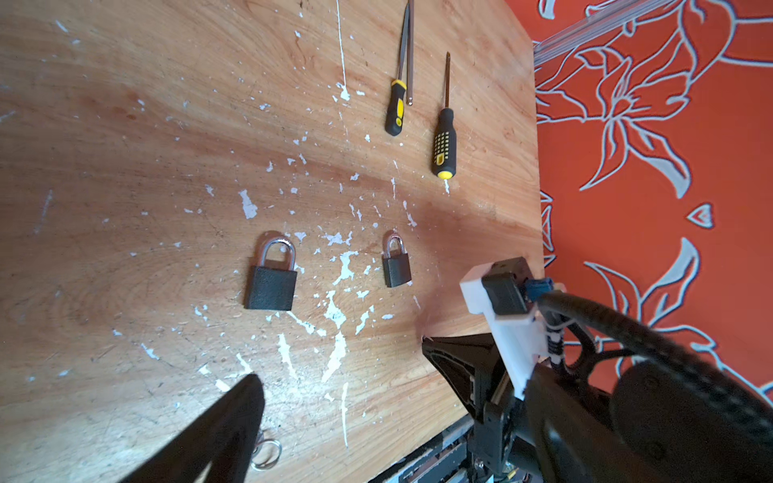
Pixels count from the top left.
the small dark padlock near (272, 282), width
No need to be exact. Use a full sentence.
A gripper closing on the small dark padlock near (272, 282) needs an opening of about 0.03 m.

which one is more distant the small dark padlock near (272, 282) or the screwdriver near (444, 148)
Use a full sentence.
Out of the small dark padlock near (272, 282) and the screwdriver near (444, 148), the one further from the camera is the screwdriver.

